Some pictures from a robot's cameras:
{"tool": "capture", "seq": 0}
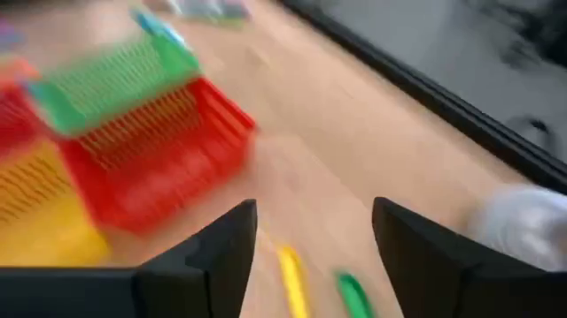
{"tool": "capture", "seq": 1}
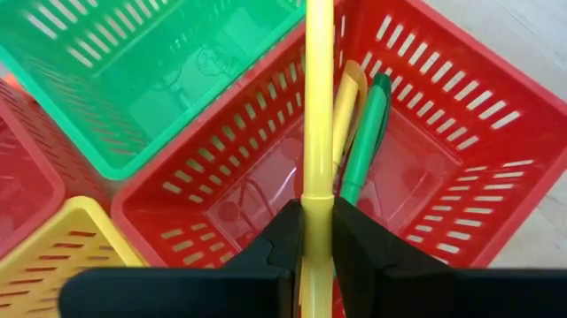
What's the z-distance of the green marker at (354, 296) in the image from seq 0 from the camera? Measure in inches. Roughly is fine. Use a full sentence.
The distance between the lens and the green marker at (354, 296) in the image from seq 0 is 9 inches.

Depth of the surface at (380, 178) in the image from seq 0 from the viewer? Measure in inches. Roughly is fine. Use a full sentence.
The photo places the surface at (380, 178) in the image from seq 0 at a depth of 12 inches.

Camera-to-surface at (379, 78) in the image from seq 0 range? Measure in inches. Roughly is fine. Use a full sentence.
The camera depth at the surface at (379, 78) in the image from seq 0 is 15 inches.

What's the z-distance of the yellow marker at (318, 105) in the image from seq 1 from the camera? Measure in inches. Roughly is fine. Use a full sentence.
The yellow marker at (318, 105) in the image from seq 1 sits 4 inches from the camera.

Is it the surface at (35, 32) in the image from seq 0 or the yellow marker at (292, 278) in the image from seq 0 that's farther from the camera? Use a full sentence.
Given the surface at (35, 32) in the image from seq 0 and the yellow marker at (292, 278) in the image from seq 0, the farther one from the lens is the surface at (35, 32) in the image from seq 0.

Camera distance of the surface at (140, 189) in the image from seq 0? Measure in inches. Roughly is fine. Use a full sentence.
The distance from the camera to the surface at (140, 189) in the image from seq 0 is 11 inches.

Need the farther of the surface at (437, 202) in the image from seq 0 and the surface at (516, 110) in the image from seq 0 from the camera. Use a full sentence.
From the camera's viewpoint, the farther of the surface at (437, 202) in the image from seq 0 and the surface at (516, 110) in the image from seq 0 is the surface at (516, 110) in the image from seq 0.

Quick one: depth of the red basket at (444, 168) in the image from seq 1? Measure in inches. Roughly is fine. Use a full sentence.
From where the picture was taken, the red basket at (444, 168) in the image from seq 1 is about 6 inches away.

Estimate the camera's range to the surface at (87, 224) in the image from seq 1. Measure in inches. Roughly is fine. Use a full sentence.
Measured from the camera, the surface at (87, 224) in the image from seq 1 is 5 inches away.

